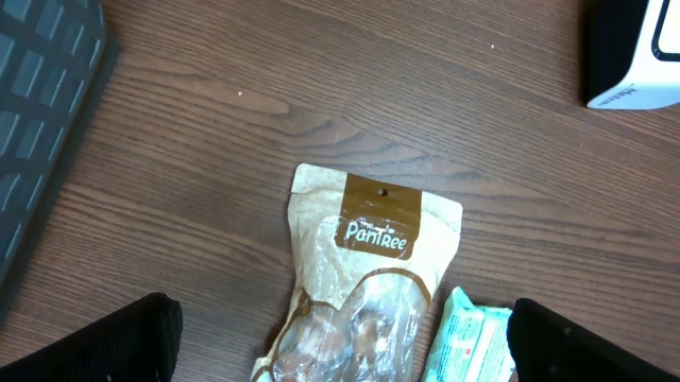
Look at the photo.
Is the gap between the gripper fingertips and the PanTree snack pouch at pixel (x=376, y=228) larger than 9 centimeters, measured in a straight line?
=> Yes.
What is the camera-frame offset (left/right, up/down, forward/back) of the white barcode scanner at pixel (x=633, y=28) relative to the teal packet at pixel (x=471, y=359)?
=> Right: 12.6 centimeters, up: 27.3 centimeters, back: 1.4 centimeters.
